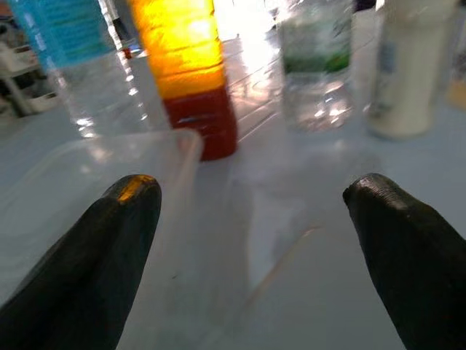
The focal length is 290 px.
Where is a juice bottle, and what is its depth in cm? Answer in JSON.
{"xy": [185, 65], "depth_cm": 21.7}
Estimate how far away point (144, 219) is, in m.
0.084
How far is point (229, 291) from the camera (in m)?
0.142
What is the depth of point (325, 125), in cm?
25.1
